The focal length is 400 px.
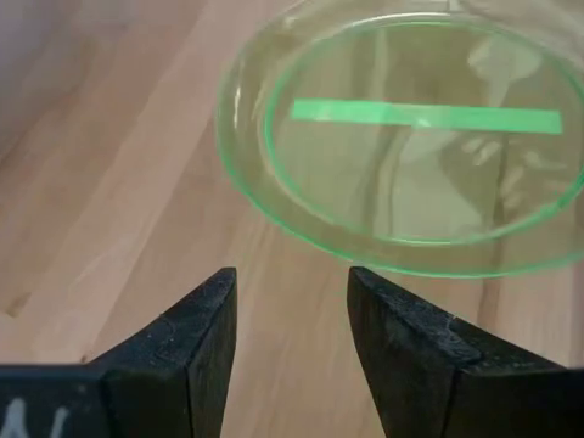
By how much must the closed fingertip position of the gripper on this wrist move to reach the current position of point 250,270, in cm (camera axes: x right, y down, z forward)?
(-2.4, 0.9, 10.9)

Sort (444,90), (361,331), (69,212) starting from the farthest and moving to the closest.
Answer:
(444,90) > (69,212) > (361,331)

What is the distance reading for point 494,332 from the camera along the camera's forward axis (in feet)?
0.70

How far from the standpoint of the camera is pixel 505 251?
0.23 meters

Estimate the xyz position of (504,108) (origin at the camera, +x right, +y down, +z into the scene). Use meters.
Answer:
(0.142, -0.074, 0.278)

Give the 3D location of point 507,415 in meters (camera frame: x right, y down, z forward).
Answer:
(0.027, 0.024, 0.050)

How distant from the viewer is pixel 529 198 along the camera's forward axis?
25.0 cm

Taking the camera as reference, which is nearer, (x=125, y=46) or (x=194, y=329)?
(x=194, y=329)

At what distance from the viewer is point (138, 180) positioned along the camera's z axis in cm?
23.7

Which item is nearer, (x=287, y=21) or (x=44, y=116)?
(x=44, y=116)

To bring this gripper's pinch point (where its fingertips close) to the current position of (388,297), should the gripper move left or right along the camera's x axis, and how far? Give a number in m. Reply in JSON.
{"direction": "right", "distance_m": 0.020}

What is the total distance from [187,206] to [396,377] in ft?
0.58

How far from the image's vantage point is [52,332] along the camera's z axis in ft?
0.64

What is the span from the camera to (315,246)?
0.23 m

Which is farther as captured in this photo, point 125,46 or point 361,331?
point 125,46

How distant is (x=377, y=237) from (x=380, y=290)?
0.470 ft

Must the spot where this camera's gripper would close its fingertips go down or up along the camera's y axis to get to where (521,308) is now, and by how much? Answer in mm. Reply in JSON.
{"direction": "down", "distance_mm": 28}

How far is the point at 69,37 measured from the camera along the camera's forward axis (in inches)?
11.14

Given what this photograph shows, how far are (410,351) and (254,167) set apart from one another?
187 mm

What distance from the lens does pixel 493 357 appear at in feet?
0.21

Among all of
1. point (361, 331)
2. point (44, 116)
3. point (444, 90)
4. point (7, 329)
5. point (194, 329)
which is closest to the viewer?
point (194, 329)

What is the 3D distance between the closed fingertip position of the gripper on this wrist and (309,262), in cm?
11.4

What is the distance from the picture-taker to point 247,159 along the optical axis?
0.25 meters

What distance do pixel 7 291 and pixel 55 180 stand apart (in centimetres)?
7.1

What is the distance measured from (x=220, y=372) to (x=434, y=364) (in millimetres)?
43

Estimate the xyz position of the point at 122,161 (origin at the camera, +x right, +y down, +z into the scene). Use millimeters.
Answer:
(-108, -37, 242)

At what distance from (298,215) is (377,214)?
47 millimetres
